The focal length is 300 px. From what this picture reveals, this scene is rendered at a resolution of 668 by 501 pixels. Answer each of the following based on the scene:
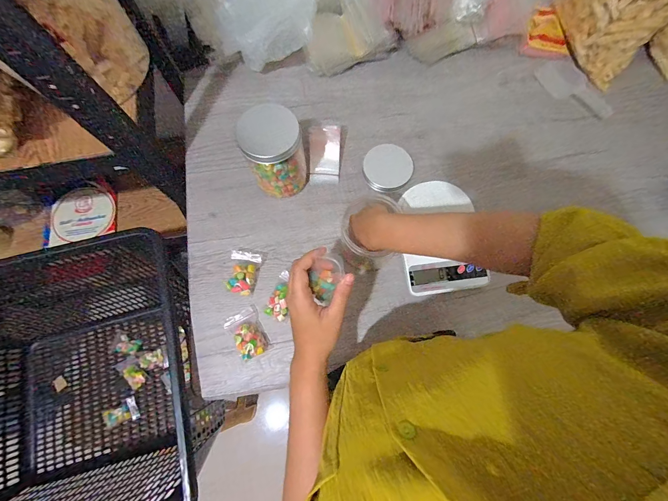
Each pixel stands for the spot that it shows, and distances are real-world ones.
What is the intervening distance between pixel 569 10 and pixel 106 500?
4.005 ft

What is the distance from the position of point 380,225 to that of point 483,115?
1.304ft

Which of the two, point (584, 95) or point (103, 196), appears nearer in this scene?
point (584, 95)

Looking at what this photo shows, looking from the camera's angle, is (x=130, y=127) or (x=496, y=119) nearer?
(x=130, y=127)

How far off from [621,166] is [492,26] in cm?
36.0

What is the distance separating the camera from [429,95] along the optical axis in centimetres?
59.6

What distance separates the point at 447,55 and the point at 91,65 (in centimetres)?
60.2

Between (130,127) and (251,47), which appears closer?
(130,127)

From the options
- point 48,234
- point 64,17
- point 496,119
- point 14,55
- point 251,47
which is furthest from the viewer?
point 48,234

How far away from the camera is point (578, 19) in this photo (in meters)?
0.550

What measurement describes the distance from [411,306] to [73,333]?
32.06 inches

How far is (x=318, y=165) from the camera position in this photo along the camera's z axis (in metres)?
0.536

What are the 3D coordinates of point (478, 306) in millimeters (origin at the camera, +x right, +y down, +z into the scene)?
(219, 85, 456)

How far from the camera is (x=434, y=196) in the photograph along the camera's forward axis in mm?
489

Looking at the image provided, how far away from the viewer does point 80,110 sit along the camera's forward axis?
37.4 centimetres

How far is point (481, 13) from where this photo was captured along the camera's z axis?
557mm

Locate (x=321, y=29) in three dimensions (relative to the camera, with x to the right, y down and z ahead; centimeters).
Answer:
(-2.2, -40.5, 55.2)

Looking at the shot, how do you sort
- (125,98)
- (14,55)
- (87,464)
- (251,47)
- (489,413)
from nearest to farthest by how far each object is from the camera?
1. (489,413)
2. (14,55)
3. (125,98)
4. (251,47)
5. (87,464)

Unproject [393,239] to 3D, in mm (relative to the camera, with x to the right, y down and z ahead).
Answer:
(70, -13, 359)

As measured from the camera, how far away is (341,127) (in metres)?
0.533

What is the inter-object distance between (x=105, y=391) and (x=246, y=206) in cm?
59.3

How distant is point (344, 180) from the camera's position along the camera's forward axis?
53.4 cm

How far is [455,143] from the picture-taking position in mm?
568
